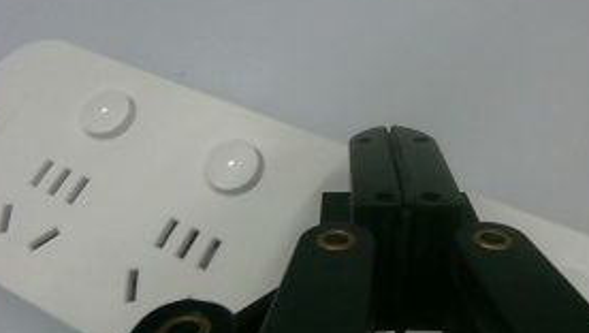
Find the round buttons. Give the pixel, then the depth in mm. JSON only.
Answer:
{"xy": [233, 165], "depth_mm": 122}

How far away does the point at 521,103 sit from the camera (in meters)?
0.146

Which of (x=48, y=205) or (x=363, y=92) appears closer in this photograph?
(x=48, y=205)

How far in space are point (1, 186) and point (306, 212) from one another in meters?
0.084

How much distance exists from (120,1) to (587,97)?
0.185 metres

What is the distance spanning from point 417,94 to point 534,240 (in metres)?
0.072

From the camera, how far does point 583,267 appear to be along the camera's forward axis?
0.093 metres

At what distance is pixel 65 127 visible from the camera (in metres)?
0.140

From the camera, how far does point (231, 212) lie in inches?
4.63

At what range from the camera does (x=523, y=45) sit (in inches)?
6.15

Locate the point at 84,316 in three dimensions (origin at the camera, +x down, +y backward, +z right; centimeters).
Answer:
(3.5, -11.3, -4.8)

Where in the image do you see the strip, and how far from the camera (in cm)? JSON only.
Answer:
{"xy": [97, 199], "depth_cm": 12.7}

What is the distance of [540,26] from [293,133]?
104 mm

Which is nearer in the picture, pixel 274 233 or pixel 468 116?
pixel 274 233

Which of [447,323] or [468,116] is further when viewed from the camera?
[468,116]

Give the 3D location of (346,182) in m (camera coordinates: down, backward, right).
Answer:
(0.004, -0.113, 0.013)

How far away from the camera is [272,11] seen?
18.7 cm

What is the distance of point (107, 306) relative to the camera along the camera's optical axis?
4.47 inches

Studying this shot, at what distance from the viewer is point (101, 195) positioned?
12.8 cm
